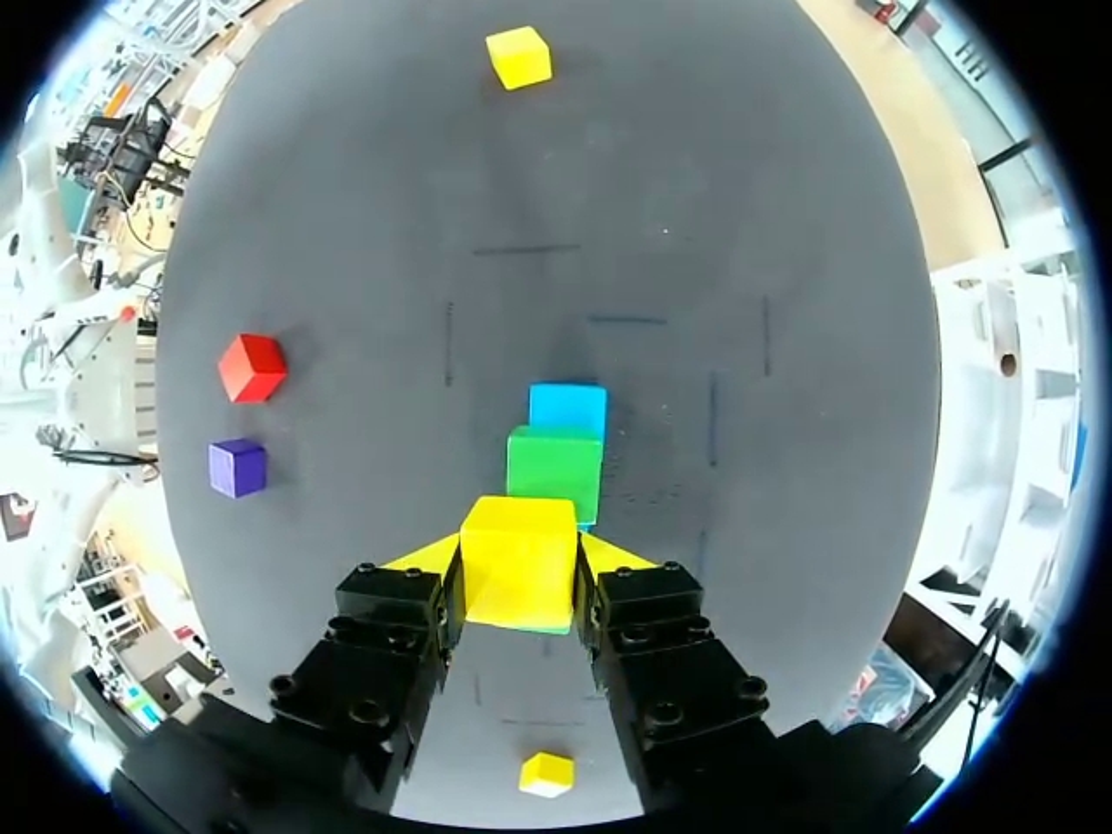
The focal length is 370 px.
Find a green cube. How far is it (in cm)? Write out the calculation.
Location: (549, 461)
Endpoints: (507, 471), (599, 478)
Span in the image = √((599 - 507)² + (478 - 471)²) = 92 px
Physical span ≈ 2.9 cm
Depth = focal length · physical span / span in the image = 370 · 2.9 / 92 = 11.7 cm
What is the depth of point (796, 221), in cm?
15.0
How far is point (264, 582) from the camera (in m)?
0.21
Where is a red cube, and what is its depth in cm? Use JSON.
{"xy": [252, 365], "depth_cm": 16.2}
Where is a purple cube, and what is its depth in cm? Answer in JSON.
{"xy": [237, 461], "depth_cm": 16.9}
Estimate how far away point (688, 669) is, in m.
0.05
